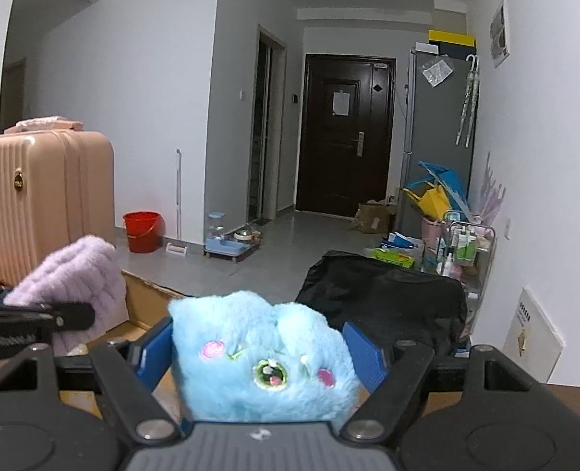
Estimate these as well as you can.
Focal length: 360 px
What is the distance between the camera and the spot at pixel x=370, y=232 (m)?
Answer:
4.01
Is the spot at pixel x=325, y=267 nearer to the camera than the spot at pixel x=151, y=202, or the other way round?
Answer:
spot at pixel x=325, y=267
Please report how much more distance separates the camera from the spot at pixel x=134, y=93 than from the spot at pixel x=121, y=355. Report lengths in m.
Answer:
2.63
